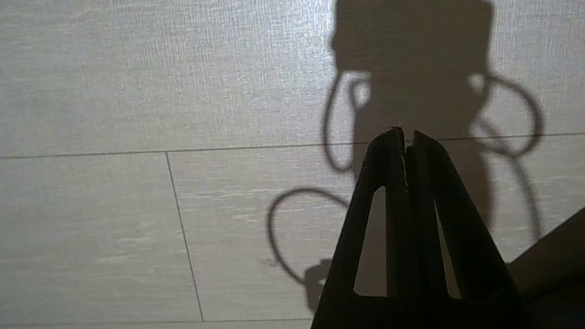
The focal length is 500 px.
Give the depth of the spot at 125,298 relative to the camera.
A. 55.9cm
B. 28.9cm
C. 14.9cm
A
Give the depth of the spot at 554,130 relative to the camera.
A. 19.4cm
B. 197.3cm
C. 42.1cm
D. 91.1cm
C
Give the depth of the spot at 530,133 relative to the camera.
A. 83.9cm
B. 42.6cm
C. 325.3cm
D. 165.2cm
B
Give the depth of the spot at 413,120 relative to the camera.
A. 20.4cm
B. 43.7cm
B
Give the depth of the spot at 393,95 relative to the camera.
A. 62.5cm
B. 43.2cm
B
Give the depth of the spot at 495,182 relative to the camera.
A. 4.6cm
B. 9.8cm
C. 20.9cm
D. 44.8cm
D
